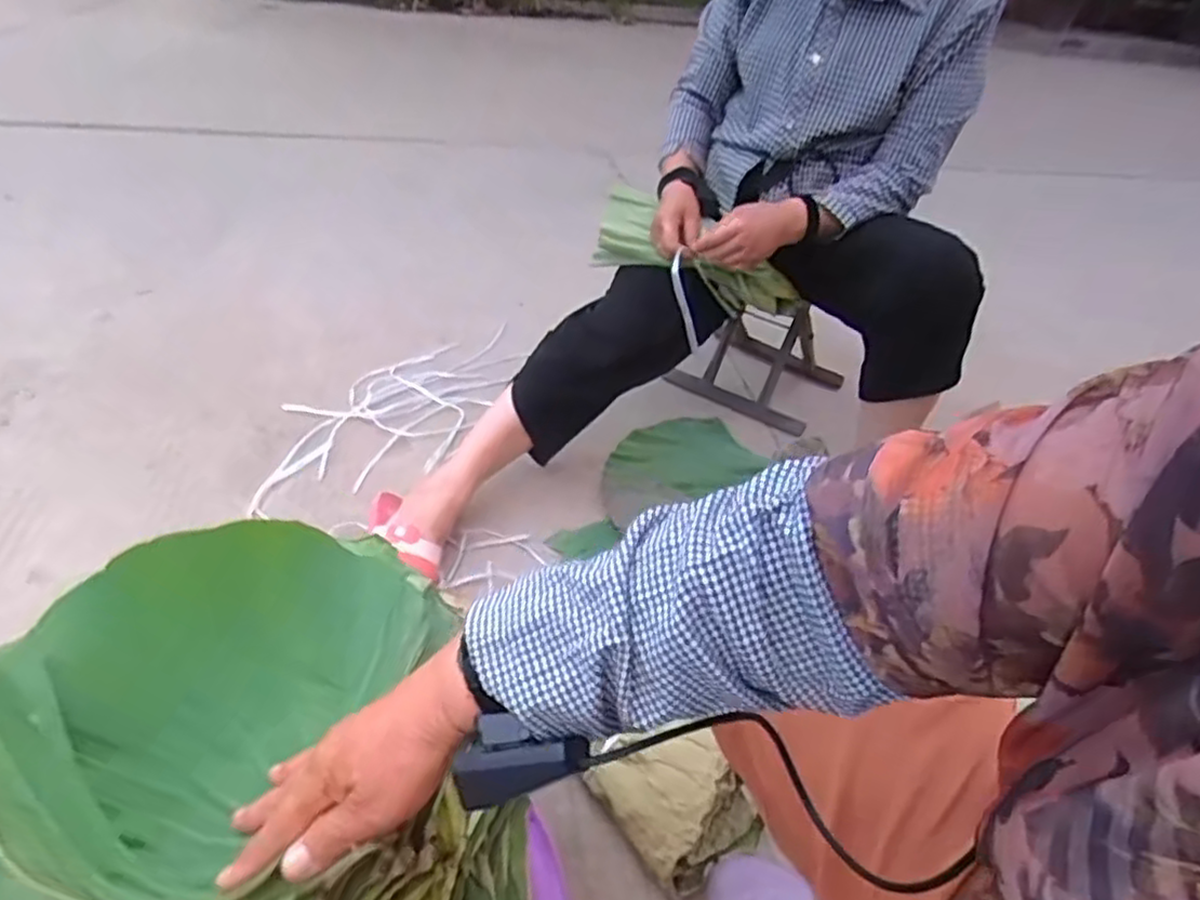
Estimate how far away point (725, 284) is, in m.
1.244
